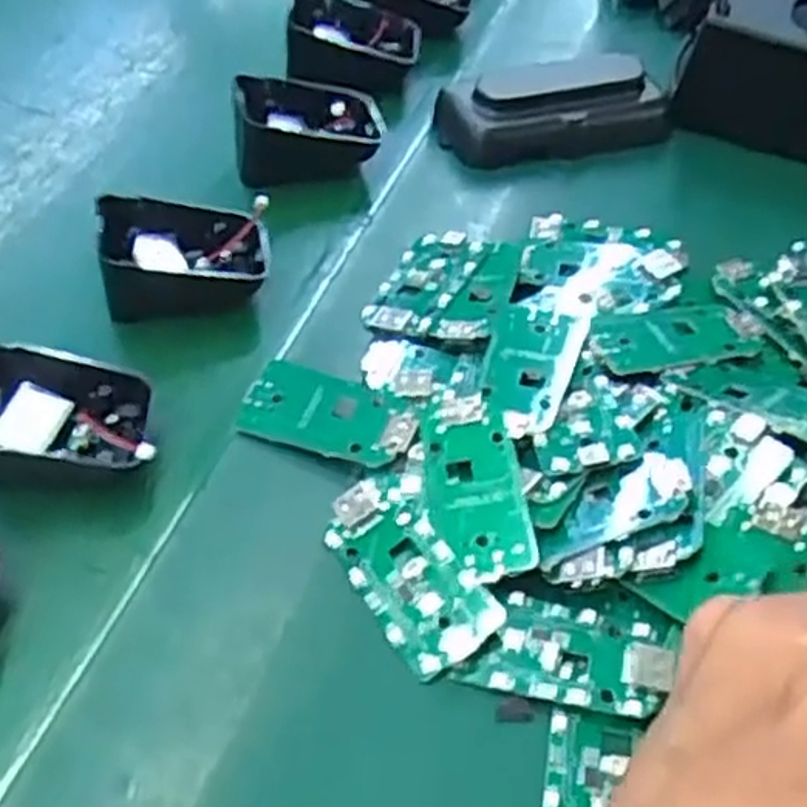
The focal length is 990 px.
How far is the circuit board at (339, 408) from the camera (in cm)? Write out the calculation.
Edges: (246, 392), (411, 441)
Physical size ≈ 6.1 cm
Apparent size = √((411 − 246)² + (441 − 392)²) = 172 px
Distance from the camera = focal length × physical size ÷ apparent size = 990 × 6.1 ÷ 172 = 35.1 cm
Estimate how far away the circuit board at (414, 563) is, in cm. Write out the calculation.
Edges: (352, 486), (469, 659)
Physical size ≈ 6.6 cm
Apparent size = √((469 − 352)² + (659 − 486)²) = 209 px
Distance from the camera = focal length × physical size ÷ apparent size = 990 × 6.6 ÷ 209 = 31.3 cm
